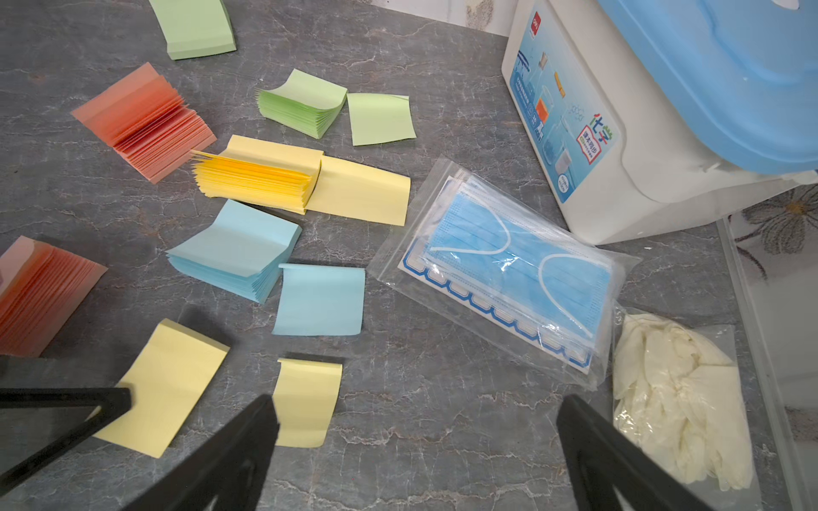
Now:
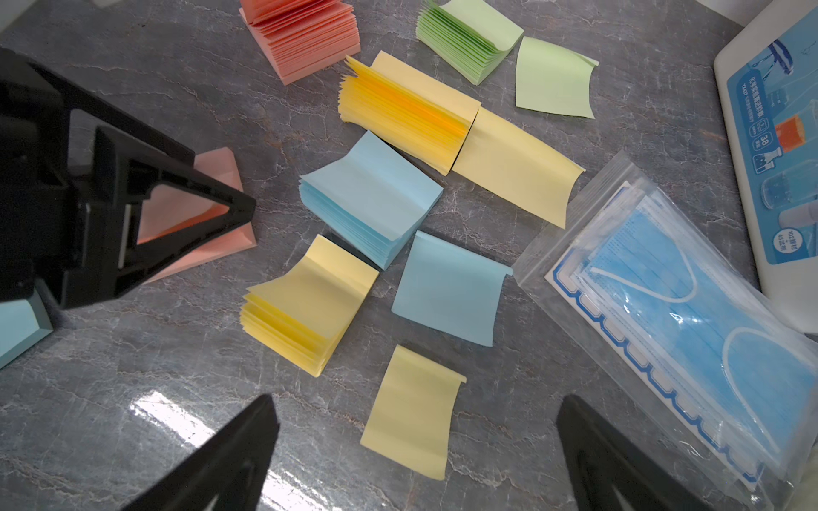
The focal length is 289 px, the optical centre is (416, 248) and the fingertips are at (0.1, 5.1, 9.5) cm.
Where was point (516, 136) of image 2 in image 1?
[355, 168]
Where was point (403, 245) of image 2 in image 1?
[275, 279]
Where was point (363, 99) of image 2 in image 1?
[216, 177]
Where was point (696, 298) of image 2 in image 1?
[511, 244]
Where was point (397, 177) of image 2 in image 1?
[257, 228]
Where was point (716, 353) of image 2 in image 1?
[534, 279]
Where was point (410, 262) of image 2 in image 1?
[285, 290]
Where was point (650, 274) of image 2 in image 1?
[474, 238]
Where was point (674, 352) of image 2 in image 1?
[503, 290]
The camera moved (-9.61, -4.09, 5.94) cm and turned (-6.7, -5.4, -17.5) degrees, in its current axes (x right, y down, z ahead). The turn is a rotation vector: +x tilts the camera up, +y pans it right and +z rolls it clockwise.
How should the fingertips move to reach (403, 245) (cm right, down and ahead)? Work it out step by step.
Same point in image 1: (275, 279)
Lens distortion: small
Corrected for the turn = (275, 279) rotated by (6.7, 5.4, 17.5) degrees = (309, 207)
Shift in x = 309 - 403 = -94 px
Pixels from centre = 309 - 416 = -107 px
Depth = (focal length × move right - pixels from centre × move ahead) / shift = (289 × (-9.61) - (-107) × 5.94) / (-94) = (-2777.29 - (-635.58)) / (-94) = -2141.71 / (-94) = 22.8 cm
Right of the camera = (x - centre x) × depth / focal length = (403 - 416) × 22.8 / 289 = -1.0 cm
Down from the camera = (y - centre y) × depth / focal length = (245 - 248) × 22.8 / 289 = -0.2 cm
From the fingertips = (right, down, depth) - fingertips = (-1.0, -0.2, 22.8) - (0.1, 5.1, 9.5) = (-1.1, -5.3, 13.3) cm
Between the fingers? no
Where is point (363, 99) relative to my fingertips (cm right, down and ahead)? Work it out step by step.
Same point in image 1: (216, 177)
Lens distortion: small
Corrected for the turn = (216, 177) rotated by (6.7, 5.4, 17.5) degrees = (280, 92)
Shift in x = 280 - 363 = -83 px
Pixels from centre = 280 - 416 = -136 px
Depth = (focal length × move right - pixels from centre × move ahead) / shift = (289 × (-9.61) - (-136) × 5.94) / (-83) = (-2777.29 - (-807.84)) / (-83) = -1969.45 / (-83) = 23.7 cm
Right of the camera ≈ -4.4 cm
Down from the camera ≈ -11.4 cm
From the fingertips = (right, down, depth) - fingertips = (-4.4, -11.4, 23.7) - (0.1, 5.1, 9.5) = (-4.5, -16.5, 14.2) cm
Between the fingers? no
